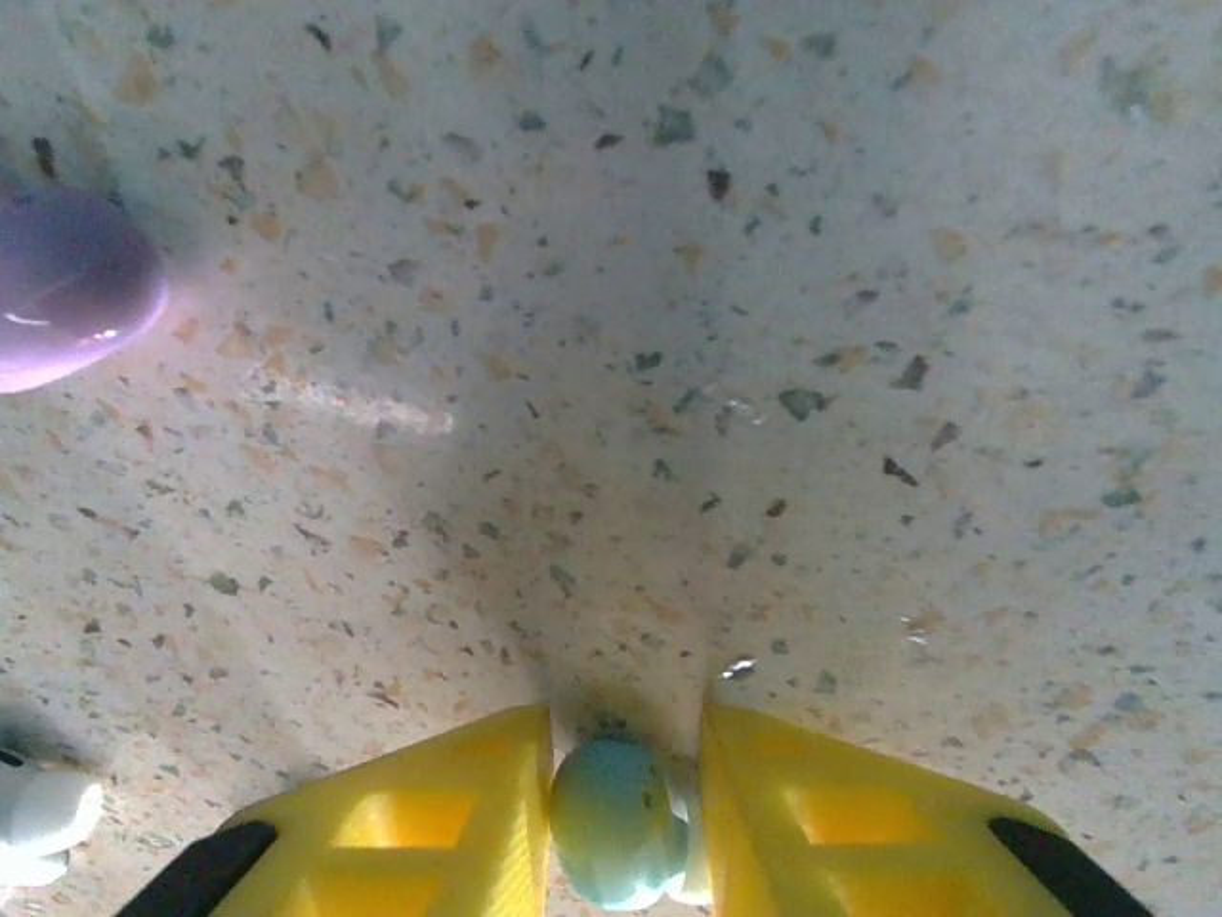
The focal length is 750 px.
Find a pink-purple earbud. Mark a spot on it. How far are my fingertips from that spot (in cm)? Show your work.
Where the fingertips would meet: pixel (624, 744), depth: about 9.3 cm
Pink-purple earbud: pixel (83, 277), depth: about 6.1 cm
Forward = object depth - fingertip depth = 6.1 - 9.3 = -3.2 cm
Right of the fingertips: about -4.5 cm
Down from the fingertips: about -5.0 cm
Distance = sqrt(forward^2 + right^2 + down^2) = sqrt((-3.2)^2 + (-4.5)^2 + (-5.0)^2) = 7.4 cm
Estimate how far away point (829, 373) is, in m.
0.067
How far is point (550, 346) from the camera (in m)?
0.069
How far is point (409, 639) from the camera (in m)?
0.091
